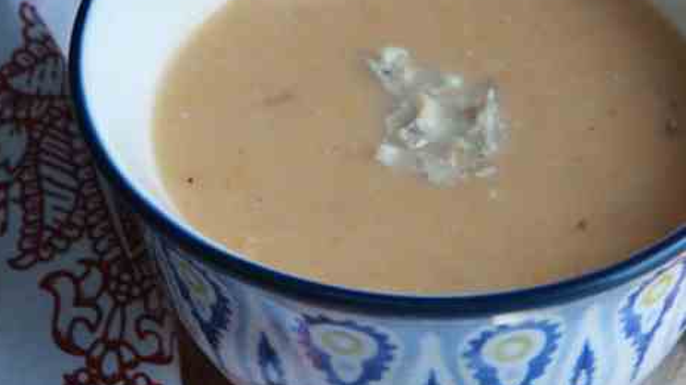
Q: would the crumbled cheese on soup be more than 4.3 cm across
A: No.
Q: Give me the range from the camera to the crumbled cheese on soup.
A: The depth is 35.8 cm.
